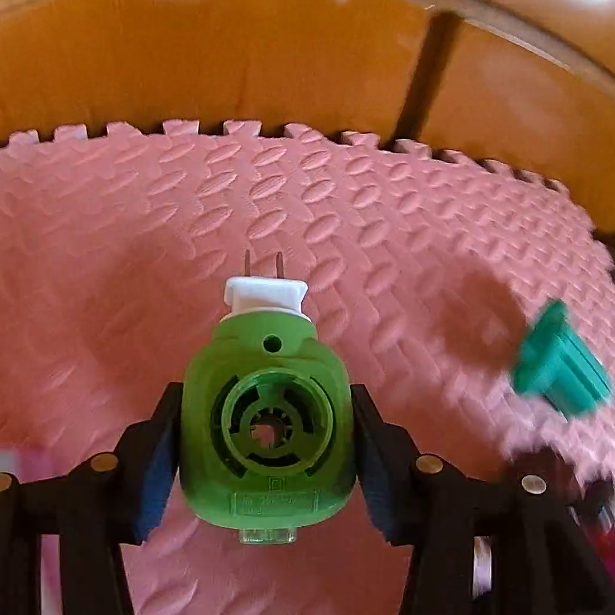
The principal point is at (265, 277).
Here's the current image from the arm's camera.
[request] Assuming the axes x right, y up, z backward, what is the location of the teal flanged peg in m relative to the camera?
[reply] (0.149, -0.037, -0.143)
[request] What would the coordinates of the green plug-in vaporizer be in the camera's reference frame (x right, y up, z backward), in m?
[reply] (0.000, -0.029, -0.097)
